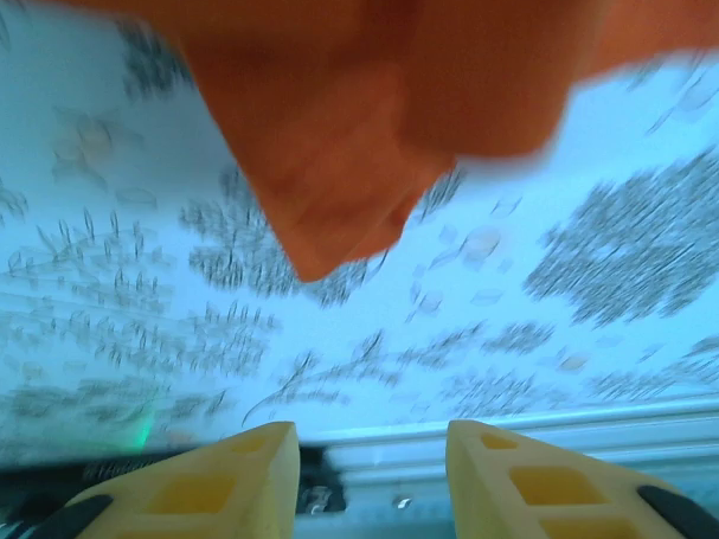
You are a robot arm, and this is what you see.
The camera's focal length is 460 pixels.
**Question:** Which sits in front relative to the camera, point (533, 71) or point (589, 228)?
**Answer:** point (533, 71)

**Question:** Distance of point (61, 352) from the lens, in cm? No need to be exact.
**Answer:** 16 cm

**Question:** At what distance from the camera does point (508, 34) appear, in cm? No need to be exact.
**Answer:** 7 cm

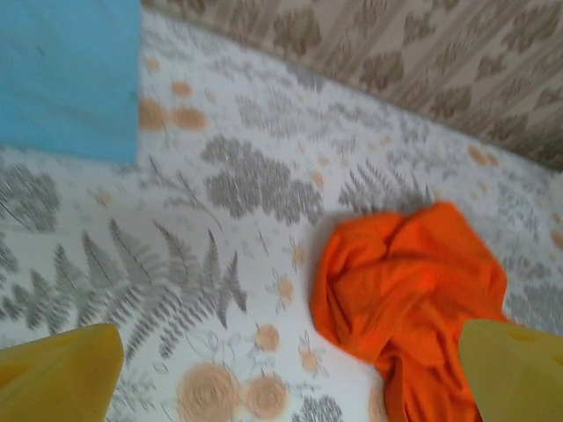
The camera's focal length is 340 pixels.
**Question:** Which sits in front relative to the camera, point (88, 402) or point (304, 82)?
**Answer:** point (88, 402)

**Question:** Distance of point (436, 69) from the lens, in cm? No need to be exact.
**Answer:** 50 cm

**Question:** At what distance from the camera does point (92, 248) appear, in cm? No need to be exact.
**Answer:** 24 cm

